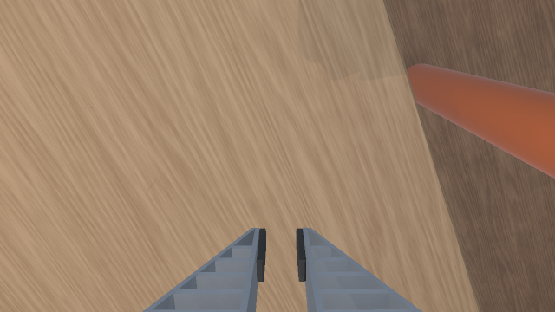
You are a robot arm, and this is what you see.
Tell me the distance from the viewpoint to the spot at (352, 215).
The depth is 30.1 cm.
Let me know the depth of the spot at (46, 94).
The spot at (46, 94) sits about 27.5 cm away.
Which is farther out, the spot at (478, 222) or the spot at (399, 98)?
My answer is the spot at (478, 222).
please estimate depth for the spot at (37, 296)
34.0 cm from the camera.
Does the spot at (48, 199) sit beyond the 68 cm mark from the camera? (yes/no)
no
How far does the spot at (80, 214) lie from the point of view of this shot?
Depth: 30.9 cm.
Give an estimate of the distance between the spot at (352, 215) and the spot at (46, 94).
About 26.2 cm, straight-line.
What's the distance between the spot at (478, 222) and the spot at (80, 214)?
Straight line: 101.2 cm.
